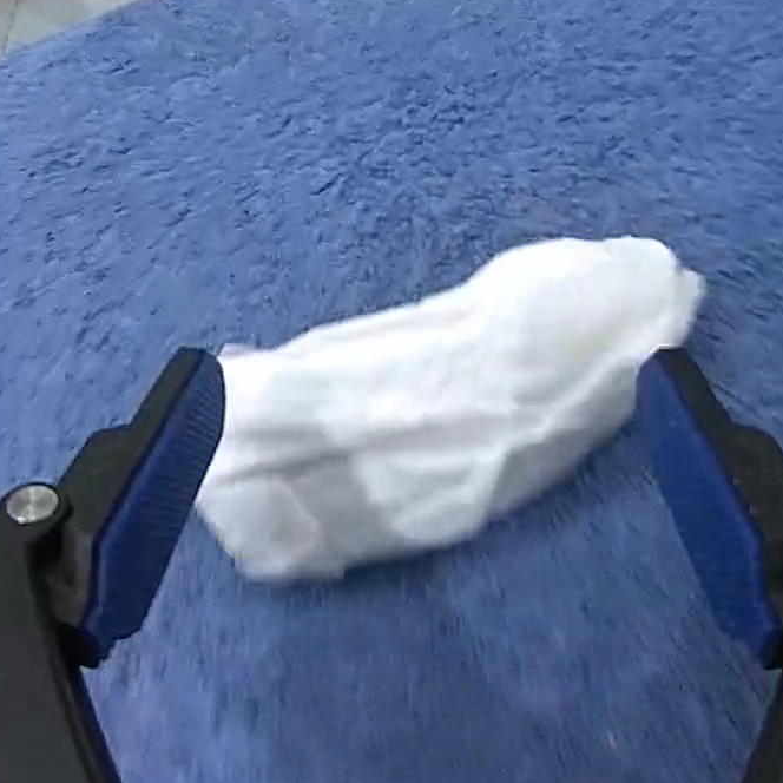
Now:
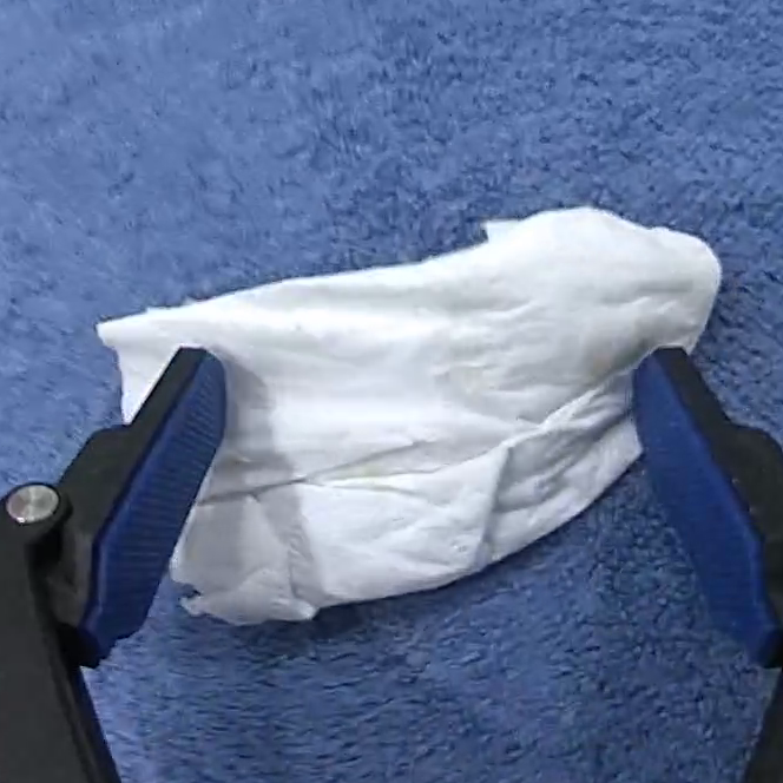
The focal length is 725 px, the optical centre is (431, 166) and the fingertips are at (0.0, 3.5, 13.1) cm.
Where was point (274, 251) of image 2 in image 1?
[310, 269]
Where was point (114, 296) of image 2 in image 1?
[177, 310]
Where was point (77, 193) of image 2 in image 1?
[139, 228]
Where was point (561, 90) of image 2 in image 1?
[547, 129]
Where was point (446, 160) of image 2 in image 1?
[451, 190]
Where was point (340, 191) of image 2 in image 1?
[364, 218]
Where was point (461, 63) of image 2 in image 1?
[462, 109]
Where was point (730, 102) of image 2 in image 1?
[691, 131]
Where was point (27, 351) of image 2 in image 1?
[100, 360]
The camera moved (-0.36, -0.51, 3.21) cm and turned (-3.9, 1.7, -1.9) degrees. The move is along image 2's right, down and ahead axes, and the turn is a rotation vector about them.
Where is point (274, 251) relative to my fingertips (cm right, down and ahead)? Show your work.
Match in image 1: (310, 269)
Lens distortion: small
Corrected for the turn = (310, 269) rotated by (3.9, -1.7, 1.9) degrees = (286, 215)
Parallax in y = 215 - 251 = -36 px
Pixels from centre = 215 - 166 = 49 px
Depth = (focal length * move down - pixels from centre * move ahead) / parallax = (725 * (-0.51) - 49 * 3.21) / (-36) = (-369.75 - 157.29) / (-36) = -527.04 / (-36) = 14.6 cm
Right of the camera = (x - centre x) * depth / focal length = (274 - 431) * 14.6 / 725 = -3.2 cm
Down from the camera = (y - centre y) * depth / focal length = (251 - 166) * 14.6 / 725 = 1.7 cm
From the fingertips = (right, down, depth) - fingertips = (-3.2, 1.7, 14.6) - (0.0, 3.5, 13.1) = (-3.2, -1.8, 1.5) cm
If I closed now, would that point be between the fingertips? no
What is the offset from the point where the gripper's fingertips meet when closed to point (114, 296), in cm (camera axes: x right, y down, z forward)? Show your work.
Match in image 1: (177, 310)
Lens distortion: noticeable, but triangulation still works here
Corrected for the turn = (177, 310) rotated by (3.9, -1.7, 1.9) degrees = (152, 252)
Parallax in y = 252 - 296 = -44 px
Pixels from centre = 252 - 166 = 86 px
Depth = (focal length * move down - pixels from centre * move ahead) / parallax = (725 * (-0.51) - 86 * 3.21) / (-44) = (-369.75 - 276.06) / (-44) = -645.81 / (-44) = 14.7 cm
Right of the camera: about -7.0 cm
Down from the camera: about 2.9 cm
From the fingertips = (right, down, depth) - fingertips = (-7.0, 2.9, 14.7) - (0.0, 3.5, 13.1) = (-7.0, -0.6, 1.6) cm
If I closed now, would that point be between the fingertips? no
